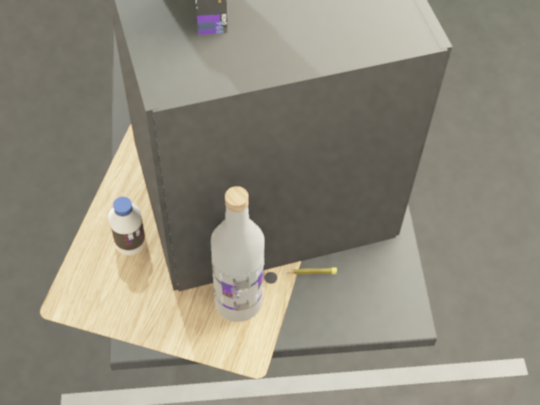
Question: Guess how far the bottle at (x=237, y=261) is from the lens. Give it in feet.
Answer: 4.0 feet.

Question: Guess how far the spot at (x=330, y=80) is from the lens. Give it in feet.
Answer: 3.5 feet.

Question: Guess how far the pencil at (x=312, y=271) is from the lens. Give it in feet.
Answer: 4.6 feet.

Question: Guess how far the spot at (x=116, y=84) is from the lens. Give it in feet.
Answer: 5.4 feet.

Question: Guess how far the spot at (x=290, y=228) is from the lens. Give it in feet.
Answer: 4.4 feet.

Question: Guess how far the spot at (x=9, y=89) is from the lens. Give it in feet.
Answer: 9.3 feet.

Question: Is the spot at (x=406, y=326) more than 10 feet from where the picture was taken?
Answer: No.

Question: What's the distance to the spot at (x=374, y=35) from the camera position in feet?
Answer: 3.6 feet.

